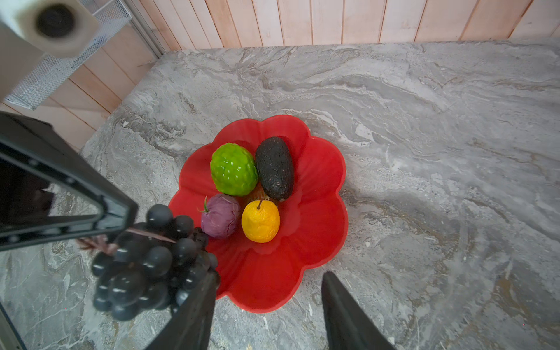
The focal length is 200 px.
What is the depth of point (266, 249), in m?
0.27
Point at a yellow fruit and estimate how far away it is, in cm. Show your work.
Position in the image: (261, 216)
Endpoints: (260, 200), (260, 242)
Size in the image = 242 - 200 = 42 px
Actual size: about 5.3 cm
Distance from the camera = focal length * actual size / size in the image = 200 * 5.3 / 42 = 25.2 cm
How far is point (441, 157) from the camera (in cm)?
26.1
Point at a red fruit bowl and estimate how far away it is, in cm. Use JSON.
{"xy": [261, 270], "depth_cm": 24.1}
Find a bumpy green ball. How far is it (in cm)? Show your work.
Position in the image: (232, 163)
Endpoints: (211, 174), (255, 165)
Size in the image = sqrt((255 - 211)^2 + (174 - 165)^2) = 45 px
Actual size: about 6.2 cm
Distance from the camera = focal length * actual size / size in the image = 200 * 6.2 / 45 = 27.6 cm
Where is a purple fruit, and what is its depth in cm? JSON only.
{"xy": [220, 214], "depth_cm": 26.0}
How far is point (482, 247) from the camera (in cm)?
20.8
